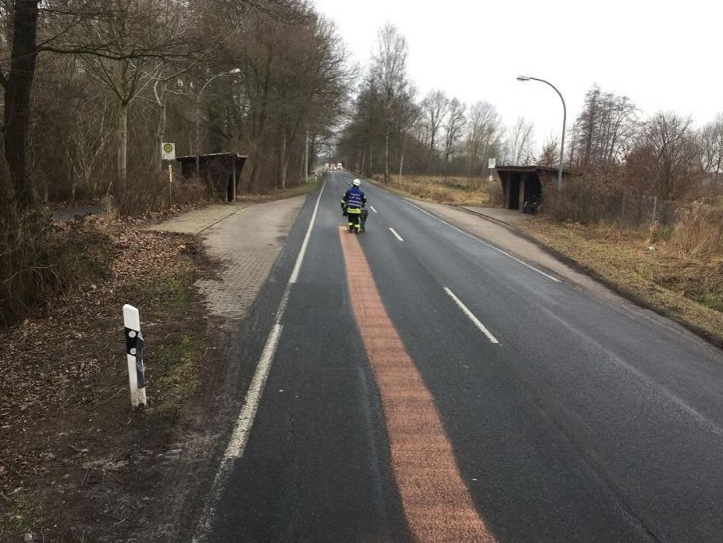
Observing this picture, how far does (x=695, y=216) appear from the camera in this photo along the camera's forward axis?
17.3 meters

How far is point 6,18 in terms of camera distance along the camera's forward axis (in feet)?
29.8

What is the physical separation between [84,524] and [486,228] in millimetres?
22324

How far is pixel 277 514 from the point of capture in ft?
12.2

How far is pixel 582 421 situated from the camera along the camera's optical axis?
17.6 ft

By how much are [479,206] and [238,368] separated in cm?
3305

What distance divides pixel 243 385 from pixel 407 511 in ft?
8.84

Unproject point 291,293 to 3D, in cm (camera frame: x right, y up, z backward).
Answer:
(-136, -43, -1037)

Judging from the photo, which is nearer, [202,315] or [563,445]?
[563,445]

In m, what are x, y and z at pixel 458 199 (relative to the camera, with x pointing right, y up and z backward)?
(8.04, 5.93, -44.56)

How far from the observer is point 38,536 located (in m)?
3.40

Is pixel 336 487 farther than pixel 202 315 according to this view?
No

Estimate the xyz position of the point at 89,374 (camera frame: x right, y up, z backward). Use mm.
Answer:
(-3090, -1168, -6082)

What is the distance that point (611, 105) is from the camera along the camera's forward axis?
6534 cm

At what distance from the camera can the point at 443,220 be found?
88.8ft

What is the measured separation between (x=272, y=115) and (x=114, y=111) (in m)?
12.1

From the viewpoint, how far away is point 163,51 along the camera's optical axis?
9252 millimetres

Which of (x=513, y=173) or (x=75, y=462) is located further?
(x=513, y=173)

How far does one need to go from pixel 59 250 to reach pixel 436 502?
7.78m

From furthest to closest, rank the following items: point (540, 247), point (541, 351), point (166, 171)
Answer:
1. point (166, 171)
2. point (540, 247)
3. point (541, 351)

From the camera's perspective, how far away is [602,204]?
23300 mm

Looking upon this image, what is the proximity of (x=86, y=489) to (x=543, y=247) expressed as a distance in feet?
57.8

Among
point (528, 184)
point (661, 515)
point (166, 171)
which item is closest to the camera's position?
point (661, 515)
